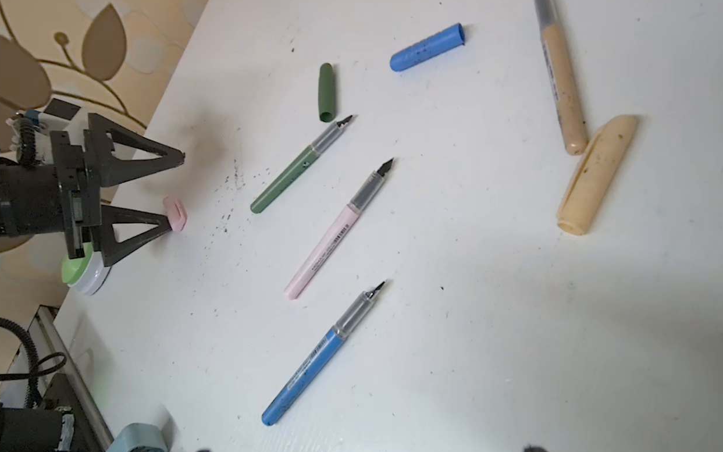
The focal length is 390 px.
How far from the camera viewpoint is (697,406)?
14.2 centimetres

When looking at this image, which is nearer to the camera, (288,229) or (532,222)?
(532,222)

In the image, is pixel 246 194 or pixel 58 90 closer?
pixel 246 194

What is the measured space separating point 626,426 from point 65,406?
21.16 inches

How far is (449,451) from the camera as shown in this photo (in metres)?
0.189

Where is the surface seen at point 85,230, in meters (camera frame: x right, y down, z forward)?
(-0.262, 0.004, 0.375)

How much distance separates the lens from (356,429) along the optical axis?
22.4 centimetres

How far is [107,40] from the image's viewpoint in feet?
2.147

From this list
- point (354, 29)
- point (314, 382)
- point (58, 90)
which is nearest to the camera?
point (314, 382)

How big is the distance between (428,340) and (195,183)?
0.361m

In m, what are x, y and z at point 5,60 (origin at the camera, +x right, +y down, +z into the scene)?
(-0.502, -0.217, 0.573)

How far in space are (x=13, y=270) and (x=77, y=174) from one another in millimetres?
425

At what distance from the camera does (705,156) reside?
17.1cm

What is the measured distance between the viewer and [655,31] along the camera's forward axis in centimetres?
20.6

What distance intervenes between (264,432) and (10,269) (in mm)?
595

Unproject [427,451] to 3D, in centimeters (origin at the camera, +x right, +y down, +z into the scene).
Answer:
(3.5, 10.9, 19.5)

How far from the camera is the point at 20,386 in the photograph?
56.9 centimetres

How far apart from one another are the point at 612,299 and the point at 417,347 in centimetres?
9.9

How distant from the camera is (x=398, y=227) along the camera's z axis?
0.855 feet

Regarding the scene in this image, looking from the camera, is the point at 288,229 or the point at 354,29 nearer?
the point at 288,229

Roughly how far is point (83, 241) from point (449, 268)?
1.163 feet

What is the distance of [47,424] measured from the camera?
1.290ft

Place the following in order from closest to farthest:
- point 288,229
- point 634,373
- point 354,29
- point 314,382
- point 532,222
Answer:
point 634,373 → point 532,222 → point 314,382 → point 288,229 → point 354,29
